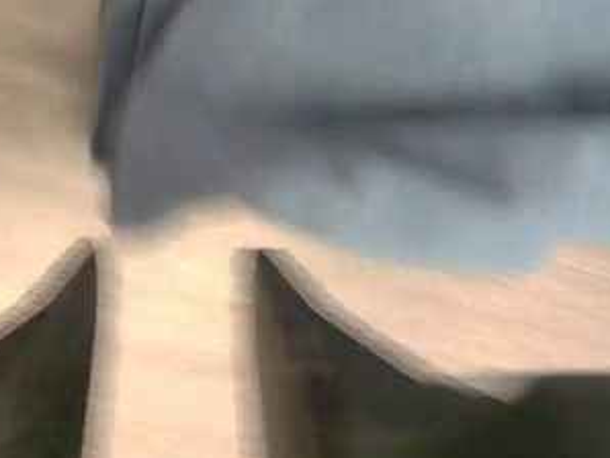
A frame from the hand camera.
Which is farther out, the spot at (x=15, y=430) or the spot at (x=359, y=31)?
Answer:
the spot at (x=359, y=31)
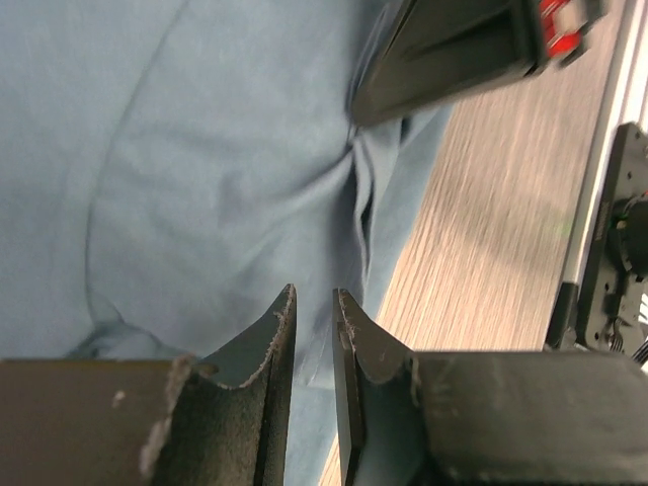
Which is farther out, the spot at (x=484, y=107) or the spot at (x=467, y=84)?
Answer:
the spot at (x=484, y=107)
